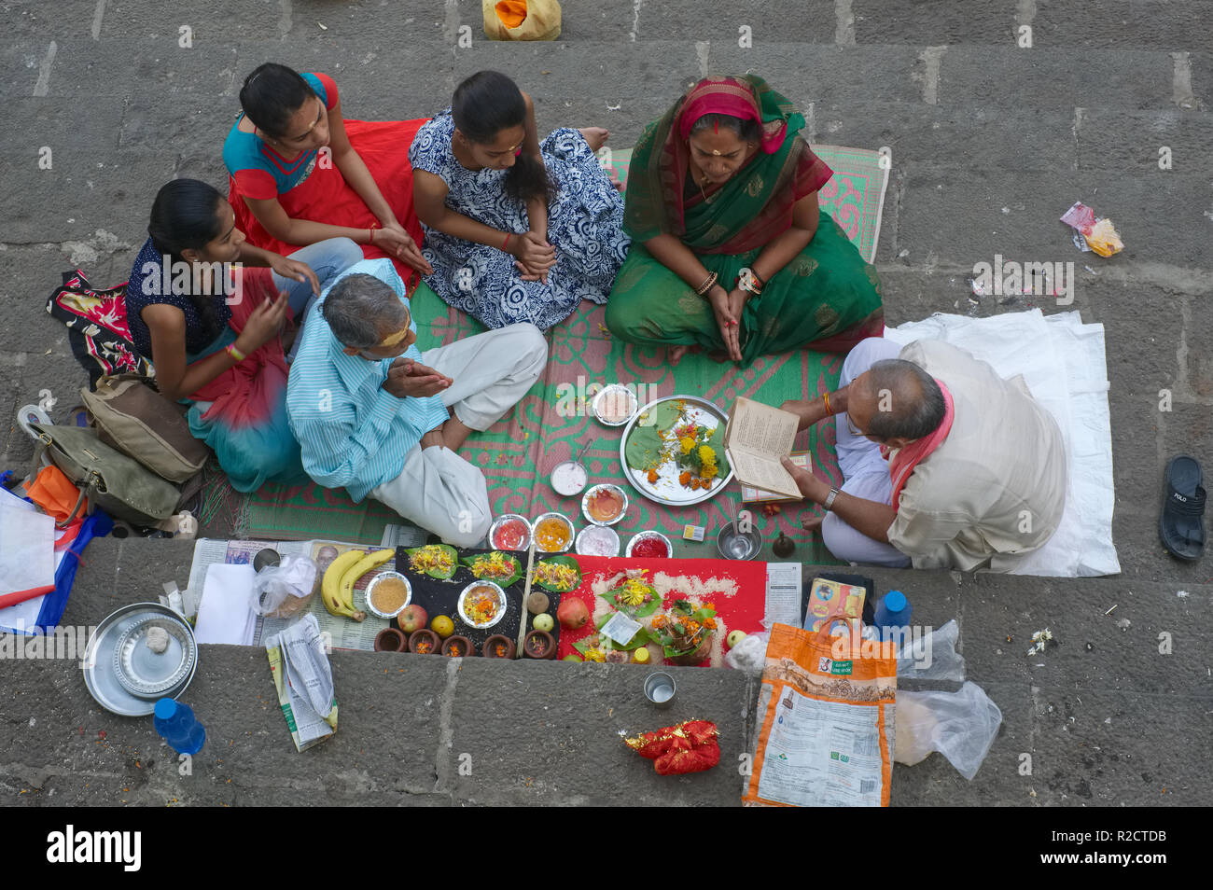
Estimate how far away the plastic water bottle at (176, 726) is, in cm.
313.5
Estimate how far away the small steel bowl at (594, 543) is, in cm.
418.0
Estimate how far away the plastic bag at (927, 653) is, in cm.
343.4
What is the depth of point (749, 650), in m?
3.475
